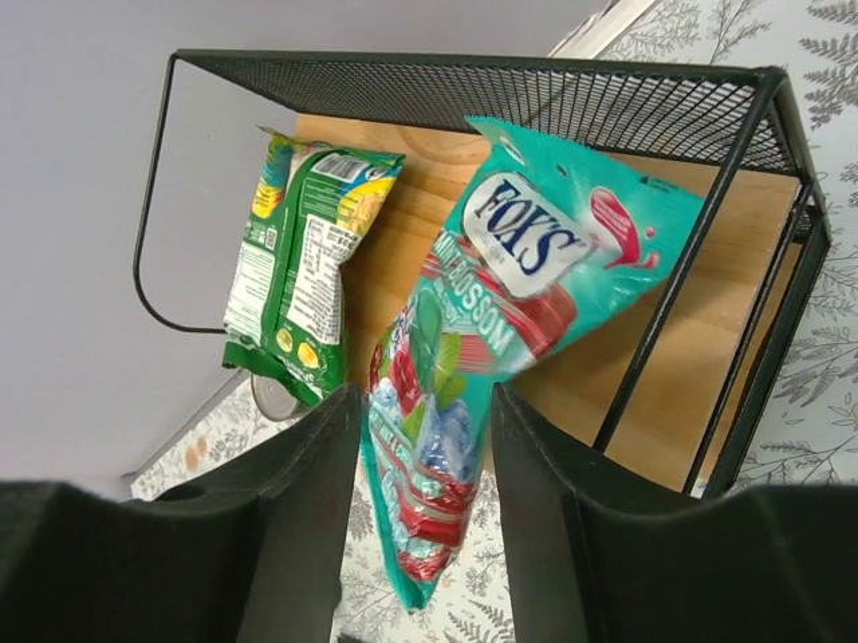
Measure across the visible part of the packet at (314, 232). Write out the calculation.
Actual size ≈ 14.4 cm
Edge pixels: (283, 385), (332, 146)
Size in pixels = √((332 - 283)² + (385 - 146)²) = 244 px
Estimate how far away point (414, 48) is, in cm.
36.3
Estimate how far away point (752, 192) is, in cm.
18.1
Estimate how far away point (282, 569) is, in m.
0.072
